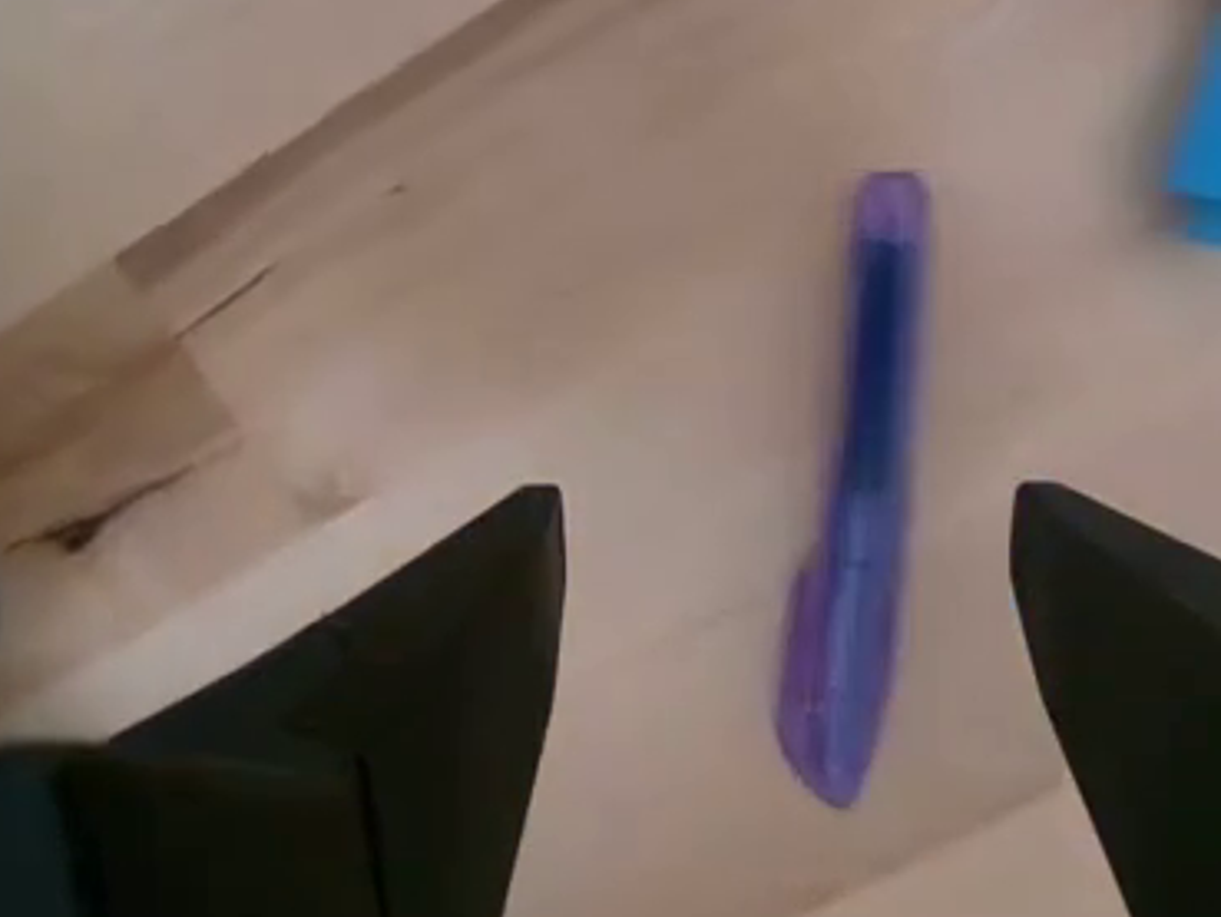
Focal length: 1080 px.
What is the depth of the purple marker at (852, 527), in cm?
15.8
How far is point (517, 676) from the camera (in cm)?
8.6
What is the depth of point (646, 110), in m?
0.142
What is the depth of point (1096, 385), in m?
0.151
